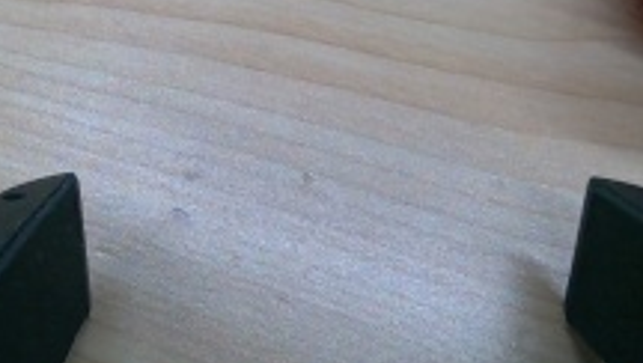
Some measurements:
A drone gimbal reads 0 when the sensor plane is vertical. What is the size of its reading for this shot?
61 deg

